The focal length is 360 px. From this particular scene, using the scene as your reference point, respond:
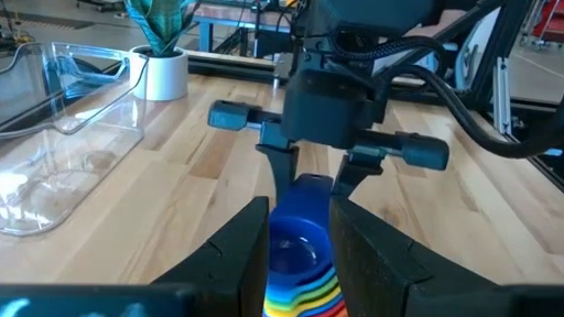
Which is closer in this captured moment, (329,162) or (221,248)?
(221,248)

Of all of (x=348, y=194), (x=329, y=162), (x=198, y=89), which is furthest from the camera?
(x=198, y=89)

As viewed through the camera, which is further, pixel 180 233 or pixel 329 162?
pixel 329 162

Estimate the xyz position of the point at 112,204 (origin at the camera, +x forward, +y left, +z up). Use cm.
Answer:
(35.8, 17.3, -4.7)

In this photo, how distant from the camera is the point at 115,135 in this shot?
18.91 inches

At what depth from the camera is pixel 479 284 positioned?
6.0 centimetres

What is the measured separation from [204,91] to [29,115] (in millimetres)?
286

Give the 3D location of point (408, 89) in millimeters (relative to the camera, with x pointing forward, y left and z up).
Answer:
(754, -265, 145)

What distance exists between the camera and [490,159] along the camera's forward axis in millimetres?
555

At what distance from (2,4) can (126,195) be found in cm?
498.0

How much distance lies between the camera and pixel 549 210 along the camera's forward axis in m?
0.44

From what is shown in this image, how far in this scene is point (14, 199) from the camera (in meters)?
0.35

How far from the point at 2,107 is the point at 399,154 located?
1.595ft

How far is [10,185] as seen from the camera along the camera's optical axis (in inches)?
13.07

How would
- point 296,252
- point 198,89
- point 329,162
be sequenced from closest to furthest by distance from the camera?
point 296,252 < point 329,162 < point 198,89

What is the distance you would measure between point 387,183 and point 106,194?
0.33 meters

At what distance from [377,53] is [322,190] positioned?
4.42 inches

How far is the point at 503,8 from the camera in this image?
0.66 meters

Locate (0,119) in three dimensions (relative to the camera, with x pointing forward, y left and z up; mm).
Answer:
(448, 367, 51)

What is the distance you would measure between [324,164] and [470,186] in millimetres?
193

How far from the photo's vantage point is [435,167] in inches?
9.95

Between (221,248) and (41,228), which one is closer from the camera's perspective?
(221,248)

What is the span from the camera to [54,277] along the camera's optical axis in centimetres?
27.5
